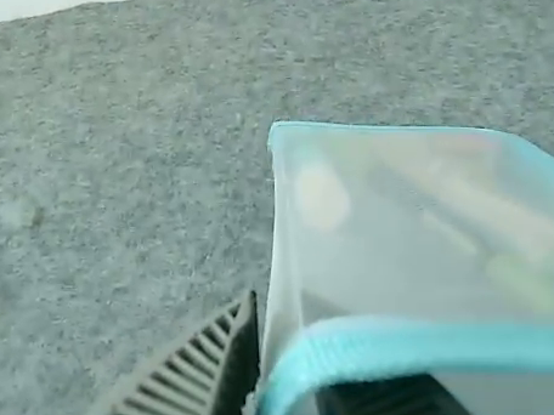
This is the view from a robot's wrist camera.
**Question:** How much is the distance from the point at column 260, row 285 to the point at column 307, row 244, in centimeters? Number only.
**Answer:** 2.6

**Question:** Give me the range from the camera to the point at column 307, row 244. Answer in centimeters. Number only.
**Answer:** 22.0

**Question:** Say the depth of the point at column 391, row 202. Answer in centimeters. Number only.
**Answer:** 22.7

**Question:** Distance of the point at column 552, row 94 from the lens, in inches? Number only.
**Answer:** 10.4

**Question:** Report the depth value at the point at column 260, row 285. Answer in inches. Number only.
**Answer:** 8.8

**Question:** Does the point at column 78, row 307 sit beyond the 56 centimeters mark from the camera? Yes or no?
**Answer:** No.

